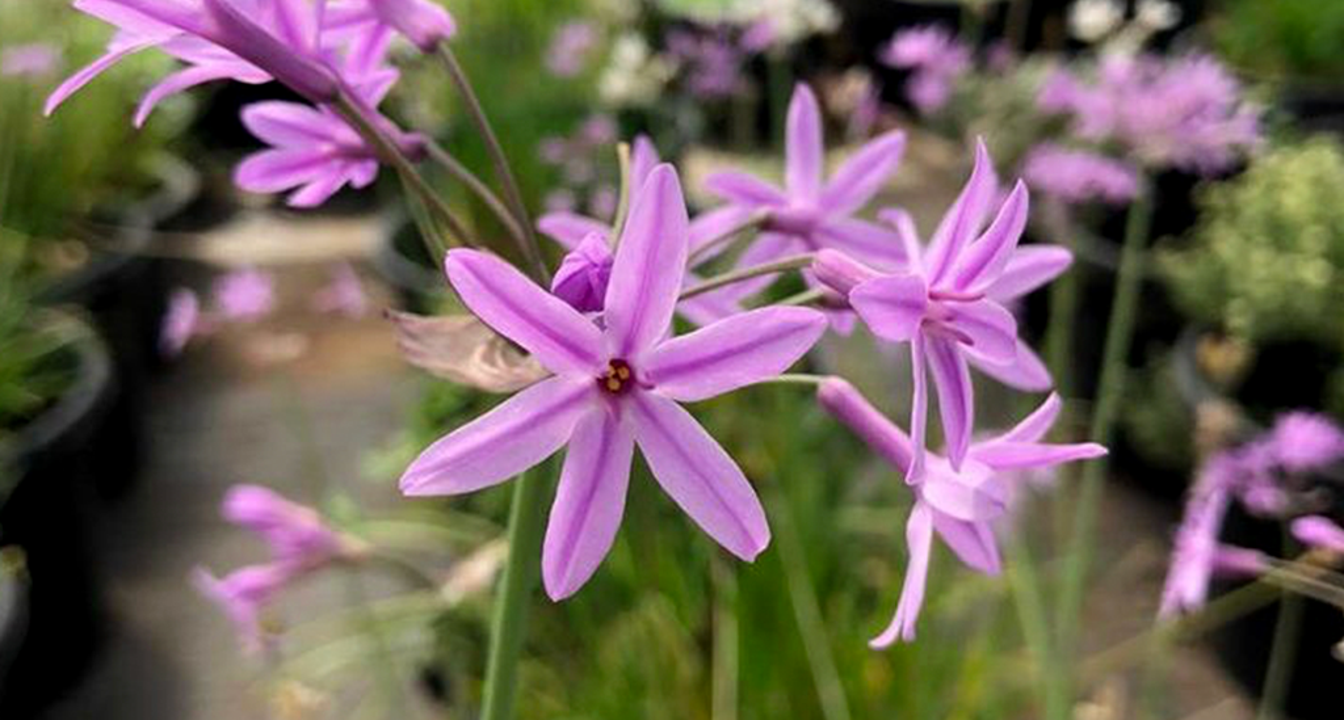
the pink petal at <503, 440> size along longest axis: 15 mm
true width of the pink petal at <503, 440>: 5 mm
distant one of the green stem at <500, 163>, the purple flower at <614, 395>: the green stem
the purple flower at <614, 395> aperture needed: 28 mm
